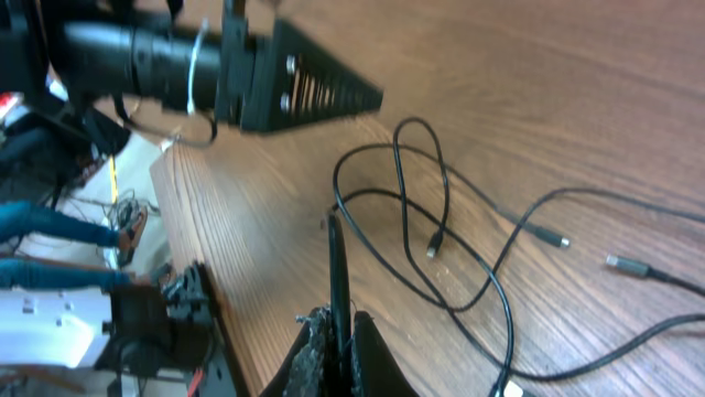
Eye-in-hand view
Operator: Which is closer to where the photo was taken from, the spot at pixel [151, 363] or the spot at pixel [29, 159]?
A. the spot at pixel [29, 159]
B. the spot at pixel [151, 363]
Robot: B
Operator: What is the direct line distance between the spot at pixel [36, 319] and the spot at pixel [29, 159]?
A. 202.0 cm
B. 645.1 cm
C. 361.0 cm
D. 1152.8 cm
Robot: C
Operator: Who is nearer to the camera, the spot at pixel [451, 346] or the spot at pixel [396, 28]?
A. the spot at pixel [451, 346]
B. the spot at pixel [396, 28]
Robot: A
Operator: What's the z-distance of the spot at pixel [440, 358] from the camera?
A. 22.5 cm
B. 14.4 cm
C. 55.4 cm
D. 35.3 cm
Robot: D
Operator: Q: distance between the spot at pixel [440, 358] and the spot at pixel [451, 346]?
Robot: 1.6 cm
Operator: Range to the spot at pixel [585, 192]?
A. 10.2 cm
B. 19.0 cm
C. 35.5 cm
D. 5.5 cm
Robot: C
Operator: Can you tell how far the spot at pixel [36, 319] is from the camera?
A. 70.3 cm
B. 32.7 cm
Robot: B
